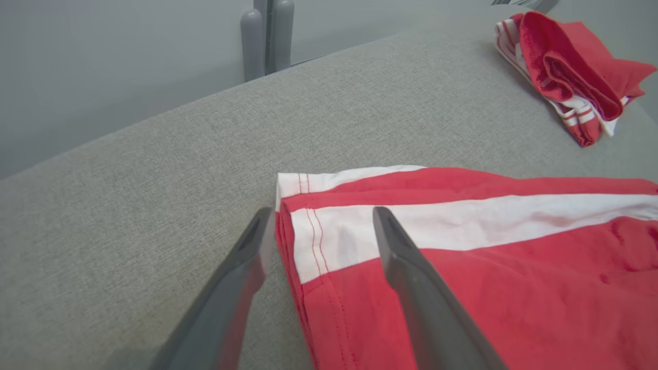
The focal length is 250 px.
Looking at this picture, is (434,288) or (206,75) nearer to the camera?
(434,288)

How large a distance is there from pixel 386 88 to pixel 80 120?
1.373 ft

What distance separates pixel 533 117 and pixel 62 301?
38.1cm

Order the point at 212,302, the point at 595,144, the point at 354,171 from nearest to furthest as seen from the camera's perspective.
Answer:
the point at 212,302 < the point at 354,171 < the point at 595,144

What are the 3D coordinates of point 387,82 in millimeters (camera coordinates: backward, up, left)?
(-218, 98, -52)

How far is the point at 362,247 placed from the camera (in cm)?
14.5

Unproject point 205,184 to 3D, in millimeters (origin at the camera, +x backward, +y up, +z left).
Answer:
(-148, 6, 72)

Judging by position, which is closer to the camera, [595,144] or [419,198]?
[419,198]

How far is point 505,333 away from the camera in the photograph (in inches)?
5.52

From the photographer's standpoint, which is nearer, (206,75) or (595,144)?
(595,144)

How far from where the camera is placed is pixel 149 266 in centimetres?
12.5

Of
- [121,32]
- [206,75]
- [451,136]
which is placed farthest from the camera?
[206,75]

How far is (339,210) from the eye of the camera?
15.5 centimetres

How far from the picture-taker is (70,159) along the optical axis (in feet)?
0.465

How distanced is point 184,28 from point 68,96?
0.186m

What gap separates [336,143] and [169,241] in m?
0.119

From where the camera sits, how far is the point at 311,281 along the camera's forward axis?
134 millimetres

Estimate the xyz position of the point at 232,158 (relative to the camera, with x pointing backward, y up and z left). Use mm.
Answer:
(-158, 23, 60)

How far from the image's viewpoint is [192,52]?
0.371 metres

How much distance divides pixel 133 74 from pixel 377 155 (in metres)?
0.395

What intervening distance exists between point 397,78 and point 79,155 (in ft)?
0.784

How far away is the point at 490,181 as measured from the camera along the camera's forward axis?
190 millimetres

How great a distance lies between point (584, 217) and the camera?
18.4 cm
